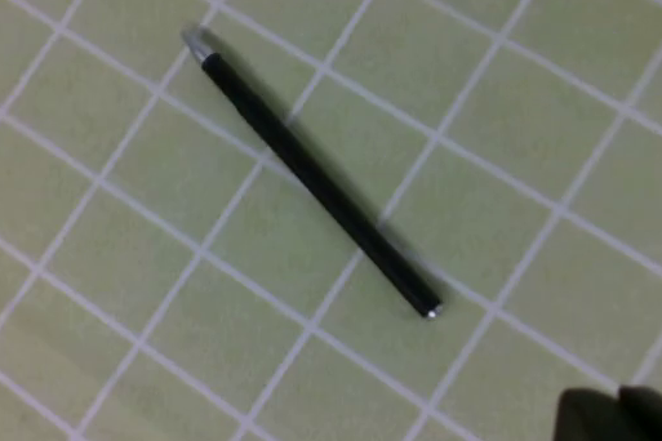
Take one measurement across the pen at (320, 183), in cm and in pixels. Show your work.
Real size ≈ 13.6 cm
Edge pixels: (184, 30), (436, 314)
Apparent size = √((436 − 184)² + (314 − 30)²) = 380 px
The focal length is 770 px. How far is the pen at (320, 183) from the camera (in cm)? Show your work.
Distance from the camera = focal length × real size ÷ apparent size = 770 × 13.6 ÷ 380 = 27.6 cm
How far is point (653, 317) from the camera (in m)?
0.251
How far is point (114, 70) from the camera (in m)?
0.284
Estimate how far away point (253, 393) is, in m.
0.265
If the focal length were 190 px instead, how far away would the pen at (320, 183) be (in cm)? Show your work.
Distance from the camera = focal length × real size ÷ apparent size = 190 × 13.6 ÷ 380 = 6.8 cm
